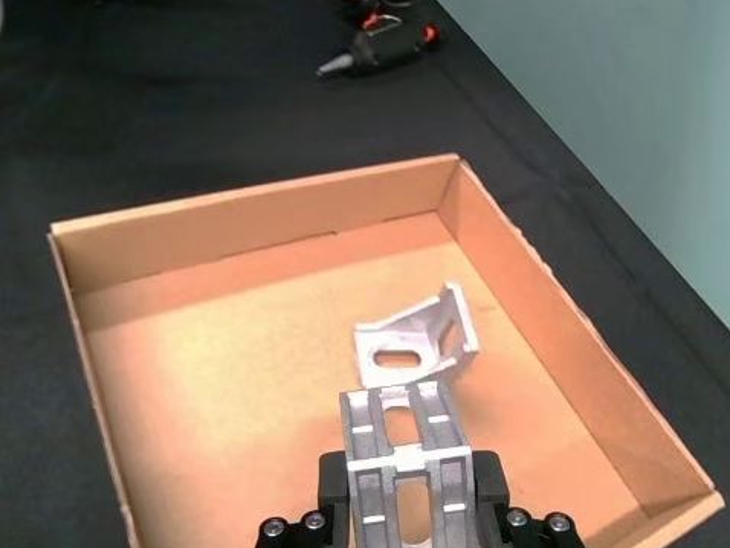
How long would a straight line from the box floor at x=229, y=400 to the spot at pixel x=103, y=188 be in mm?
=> 133 mm
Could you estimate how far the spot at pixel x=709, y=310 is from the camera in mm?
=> 356 mm
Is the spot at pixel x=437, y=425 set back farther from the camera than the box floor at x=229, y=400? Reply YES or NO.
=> NO
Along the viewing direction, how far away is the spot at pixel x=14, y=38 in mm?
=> 352 mm
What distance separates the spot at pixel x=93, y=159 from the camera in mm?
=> 311 mm
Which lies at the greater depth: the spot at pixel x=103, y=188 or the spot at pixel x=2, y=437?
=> the spot at pixel x=103, y=188
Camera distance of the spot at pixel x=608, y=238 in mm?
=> 374 mm
